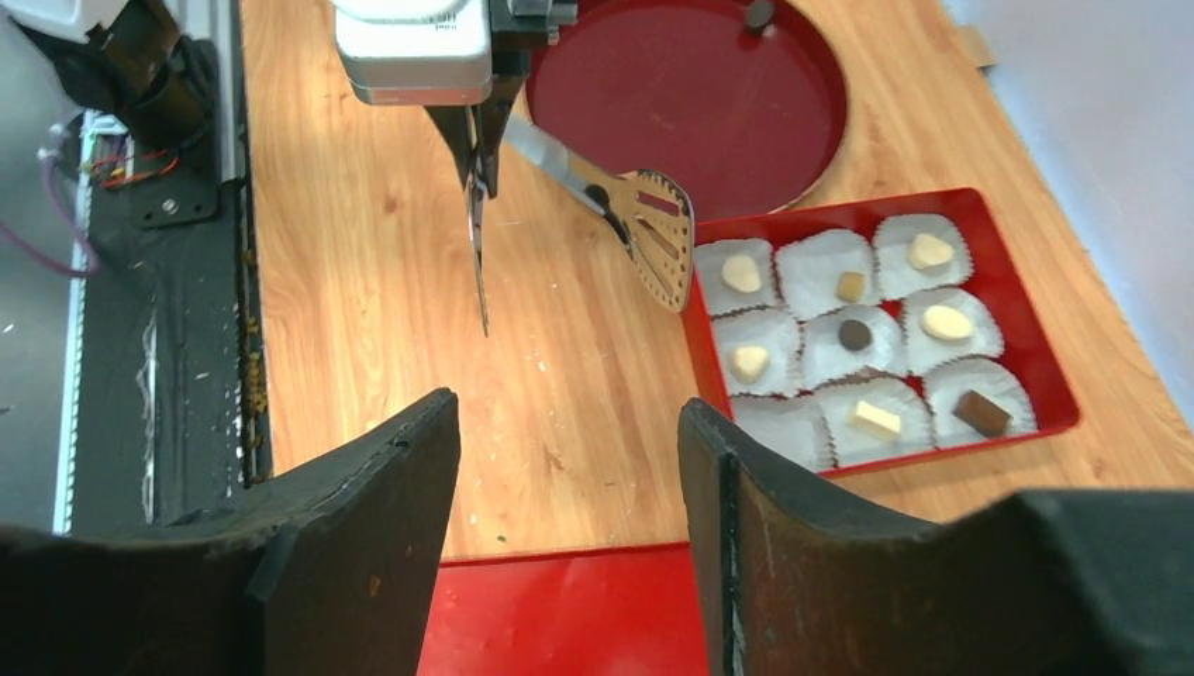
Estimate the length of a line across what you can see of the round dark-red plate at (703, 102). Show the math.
Real size ≈ 29.5 cm
Edge pixels: (530, 110), (846, 110)
Size in pixels = 846 − 530 = 316 px
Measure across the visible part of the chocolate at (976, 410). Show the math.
Real size ≈ 4.0 cm
Edge pixels: (959, 399), (1006, 430)
Size in pixels = √((1006 − 959)² + (430 − 399)²) = 56 px
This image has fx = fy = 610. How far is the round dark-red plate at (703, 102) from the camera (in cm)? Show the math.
Distance from the camera = focal length × real size ÷ size in pixels = 610 × 29.5 ÷ 316 = 56.9 cm
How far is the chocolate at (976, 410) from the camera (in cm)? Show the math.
Distance from the camera = focal length × real size ÷ size in pixels = 610 × 4.0 ÷ 56 = 43.6 cm
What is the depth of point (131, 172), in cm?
52.0
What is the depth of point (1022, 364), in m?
0.462
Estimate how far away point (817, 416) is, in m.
0.460
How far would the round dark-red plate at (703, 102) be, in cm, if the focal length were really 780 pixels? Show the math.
Distance from the camera = focal length × real size ÷ size in pixels = 780 × 29.5 ÷ 316 = 72.8 cm
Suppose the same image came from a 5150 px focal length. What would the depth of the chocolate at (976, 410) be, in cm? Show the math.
Distance from the camera = focal length × real size ÷ size in pixels = 5150 × 4.0 ÷ 56 = 367.9 cm
